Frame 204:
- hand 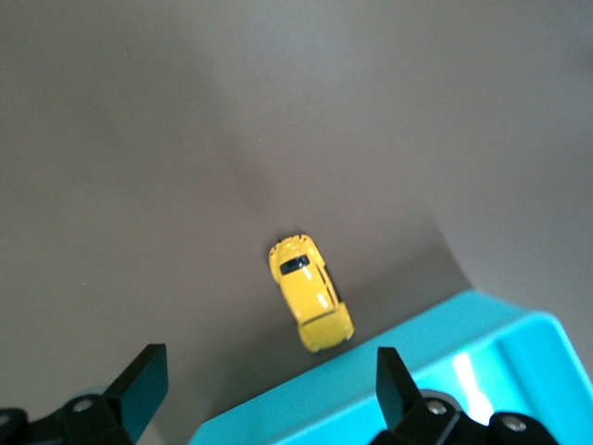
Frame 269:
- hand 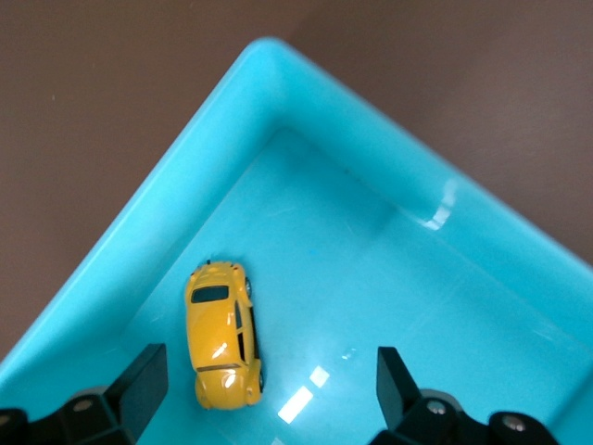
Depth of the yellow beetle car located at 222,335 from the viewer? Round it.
24 cm
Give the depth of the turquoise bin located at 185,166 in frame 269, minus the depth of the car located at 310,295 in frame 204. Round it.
-11 cm
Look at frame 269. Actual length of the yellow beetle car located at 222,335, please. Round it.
11 cm
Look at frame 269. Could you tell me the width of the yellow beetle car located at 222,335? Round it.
5 cm
